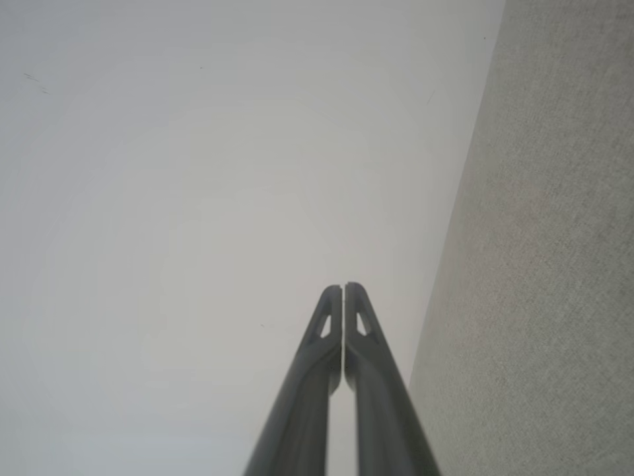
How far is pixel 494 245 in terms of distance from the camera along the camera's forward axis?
0.298 m

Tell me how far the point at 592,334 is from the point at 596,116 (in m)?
0.126

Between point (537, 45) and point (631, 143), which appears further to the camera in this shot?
point (537, 45)

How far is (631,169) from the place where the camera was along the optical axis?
0.148m

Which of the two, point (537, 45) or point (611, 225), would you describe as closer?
point (611, 225)

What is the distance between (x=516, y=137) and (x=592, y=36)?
97mm

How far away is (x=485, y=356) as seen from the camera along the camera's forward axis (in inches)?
11.93

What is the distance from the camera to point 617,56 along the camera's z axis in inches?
6.25

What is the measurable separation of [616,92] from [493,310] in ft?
0.651

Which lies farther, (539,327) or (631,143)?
(539,327)

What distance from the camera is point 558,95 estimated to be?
21.2 centimetres

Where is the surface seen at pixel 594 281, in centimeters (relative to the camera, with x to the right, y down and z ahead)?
(15.6, 2.4, 17.0)

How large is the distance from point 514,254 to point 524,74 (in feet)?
0.517

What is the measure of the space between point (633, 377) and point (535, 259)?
0.099m

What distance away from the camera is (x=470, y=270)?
0.367 m

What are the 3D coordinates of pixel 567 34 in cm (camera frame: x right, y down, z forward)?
(17.2, -14.0, 20.4)

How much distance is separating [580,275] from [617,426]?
0.266 ft

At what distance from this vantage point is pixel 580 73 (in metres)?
0.188

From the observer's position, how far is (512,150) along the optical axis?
0.275 m

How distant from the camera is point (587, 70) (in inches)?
7.19

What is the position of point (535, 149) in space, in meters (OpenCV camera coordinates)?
(0.168, -0.068, 0.237)
